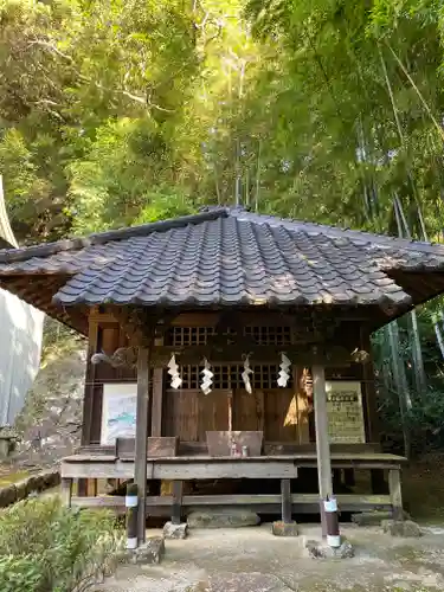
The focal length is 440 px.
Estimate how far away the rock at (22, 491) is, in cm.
714.8
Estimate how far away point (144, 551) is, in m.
4.04
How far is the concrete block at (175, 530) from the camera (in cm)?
491.0
